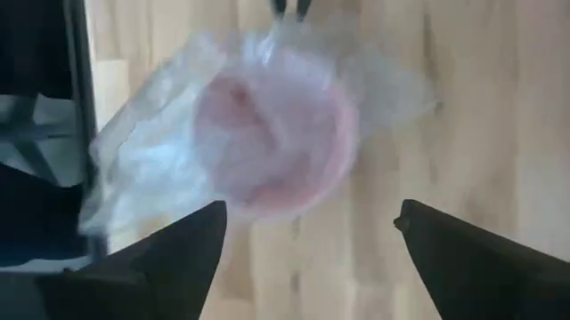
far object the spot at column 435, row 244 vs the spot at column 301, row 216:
the spot at column 301, row 216
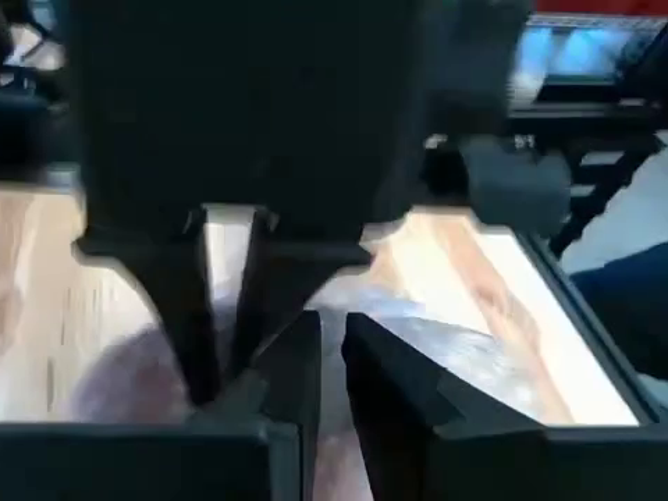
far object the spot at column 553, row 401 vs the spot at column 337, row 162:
the spot at column 553, row 401
